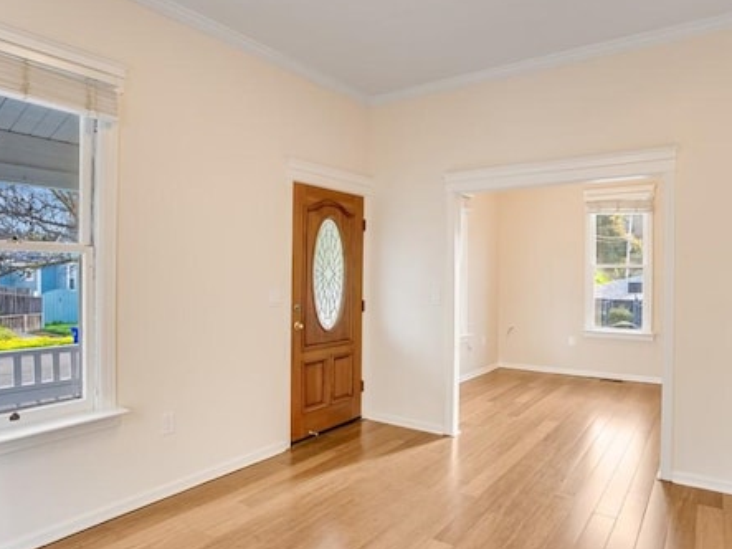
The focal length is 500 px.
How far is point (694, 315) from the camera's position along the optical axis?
3.20 meters

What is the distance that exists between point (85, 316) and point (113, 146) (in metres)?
0.95

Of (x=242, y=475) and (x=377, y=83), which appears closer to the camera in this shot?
(x=242, y=475)

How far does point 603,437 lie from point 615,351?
259 centimetres

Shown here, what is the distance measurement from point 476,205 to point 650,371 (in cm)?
299

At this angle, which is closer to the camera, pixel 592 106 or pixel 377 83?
pixel 592 106

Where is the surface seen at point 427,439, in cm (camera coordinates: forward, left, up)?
(413, -51, -136)

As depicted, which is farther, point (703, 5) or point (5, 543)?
point (703, 5)

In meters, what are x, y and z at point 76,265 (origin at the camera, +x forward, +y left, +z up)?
(2.74, 1.56, 0.05)

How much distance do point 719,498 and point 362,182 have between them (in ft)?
11.5

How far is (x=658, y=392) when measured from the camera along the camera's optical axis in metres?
5.60

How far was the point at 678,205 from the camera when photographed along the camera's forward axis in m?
3.26

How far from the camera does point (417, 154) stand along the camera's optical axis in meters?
4.48

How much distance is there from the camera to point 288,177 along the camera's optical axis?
3890 millimetres

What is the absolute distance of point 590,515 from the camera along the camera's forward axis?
2792 mm

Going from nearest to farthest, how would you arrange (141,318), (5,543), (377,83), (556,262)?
(5,543) < (141,318) < (377,83) < (556,262)

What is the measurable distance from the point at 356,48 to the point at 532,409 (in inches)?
146

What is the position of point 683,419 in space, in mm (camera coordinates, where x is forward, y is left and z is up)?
(3229, -2079, -947)

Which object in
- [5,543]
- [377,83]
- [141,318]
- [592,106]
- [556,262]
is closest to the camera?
[5,543]

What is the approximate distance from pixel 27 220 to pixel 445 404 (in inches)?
128

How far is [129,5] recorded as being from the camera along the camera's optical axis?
288 cm

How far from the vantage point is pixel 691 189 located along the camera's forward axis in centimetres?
322

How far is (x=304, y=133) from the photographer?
4.05 meters
